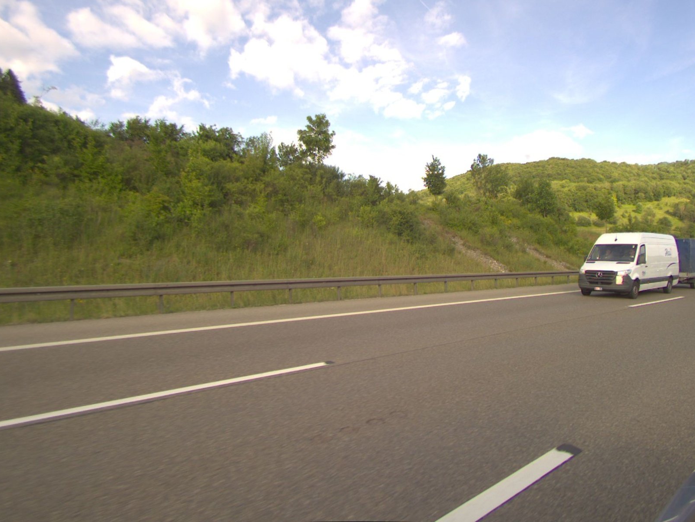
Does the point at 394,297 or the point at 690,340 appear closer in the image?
the point at 690,340

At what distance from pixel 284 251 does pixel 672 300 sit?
15.7m

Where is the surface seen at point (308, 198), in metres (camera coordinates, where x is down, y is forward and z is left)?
(-4.10, 29.49, 2.66)

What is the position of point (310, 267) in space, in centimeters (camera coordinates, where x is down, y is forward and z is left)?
(31, 2042, 171)

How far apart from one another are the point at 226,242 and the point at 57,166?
346 inches

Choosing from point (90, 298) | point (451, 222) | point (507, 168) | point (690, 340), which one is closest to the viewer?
point (690, 340)

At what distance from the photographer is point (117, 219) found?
62.7 feet

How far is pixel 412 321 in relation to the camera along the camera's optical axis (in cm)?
976

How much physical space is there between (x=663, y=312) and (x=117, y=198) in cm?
2246

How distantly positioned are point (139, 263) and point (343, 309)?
8.90 meters

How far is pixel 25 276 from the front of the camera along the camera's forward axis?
13.1 meters

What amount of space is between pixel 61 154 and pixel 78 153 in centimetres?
120

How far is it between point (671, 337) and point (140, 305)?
44.9ft

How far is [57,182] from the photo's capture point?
20664 millimetres

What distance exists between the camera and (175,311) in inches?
467

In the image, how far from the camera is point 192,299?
14647mm

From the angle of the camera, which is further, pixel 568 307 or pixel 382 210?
pixel 382 210

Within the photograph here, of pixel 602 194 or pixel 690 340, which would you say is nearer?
pixel 690 340

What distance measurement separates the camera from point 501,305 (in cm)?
1304

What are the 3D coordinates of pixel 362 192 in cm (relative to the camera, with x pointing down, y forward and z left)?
(-515, 3341, -118)

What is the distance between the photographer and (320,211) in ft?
86.2

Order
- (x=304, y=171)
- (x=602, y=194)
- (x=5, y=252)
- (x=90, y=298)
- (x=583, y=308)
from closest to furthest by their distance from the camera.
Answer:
(x=90, y=298) < (x=583, y=308) < (x=5, y=252) < (x=304, y=171) < (x=602, y=194)

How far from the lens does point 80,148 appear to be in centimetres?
2164
